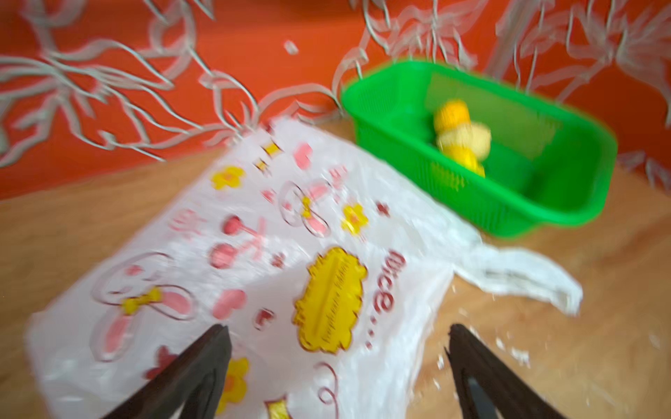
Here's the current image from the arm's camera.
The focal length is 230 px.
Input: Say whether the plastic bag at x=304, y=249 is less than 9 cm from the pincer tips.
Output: no
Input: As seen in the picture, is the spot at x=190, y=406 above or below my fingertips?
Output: below
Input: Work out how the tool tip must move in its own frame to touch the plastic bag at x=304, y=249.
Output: 3.9 cm left / 7.5 cm down / 15.1 cm forward
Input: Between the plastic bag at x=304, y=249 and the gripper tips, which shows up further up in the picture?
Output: the plastic bag at x=304, y=249
